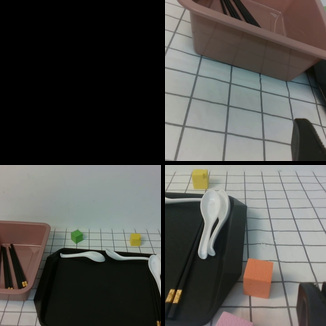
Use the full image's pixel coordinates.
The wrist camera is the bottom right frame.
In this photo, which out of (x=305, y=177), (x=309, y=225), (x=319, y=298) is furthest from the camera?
(x=305, y=177)

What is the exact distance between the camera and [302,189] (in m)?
0.483

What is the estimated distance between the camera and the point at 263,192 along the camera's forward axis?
1.544 ft

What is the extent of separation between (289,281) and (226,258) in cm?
9.2

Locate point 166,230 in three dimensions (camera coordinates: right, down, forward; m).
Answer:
(-0.140, -0.027, 0.352)

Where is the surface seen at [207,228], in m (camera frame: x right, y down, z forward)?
(-0.063, -0.029, 0.338)

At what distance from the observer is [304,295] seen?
0.104 m

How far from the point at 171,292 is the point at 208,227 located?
128mm

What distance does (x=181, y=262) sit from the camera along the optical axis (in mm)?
299

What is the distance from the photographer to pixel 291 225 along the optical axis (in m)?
0.380

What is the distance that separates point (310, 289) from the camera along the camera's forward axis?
105 mm

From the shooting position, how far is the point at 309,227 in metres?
0.377

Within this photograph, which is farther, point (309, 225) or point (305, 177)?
point (305, 177)

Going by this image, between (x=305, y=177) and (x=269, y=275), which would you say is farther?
(x=305, y=177)

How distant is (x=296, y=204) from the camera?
1.428 ft

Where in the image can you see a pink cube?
[233, 320]

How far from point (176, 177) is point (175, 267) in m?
0.317

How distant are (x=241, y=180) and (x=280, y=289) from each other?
332mm
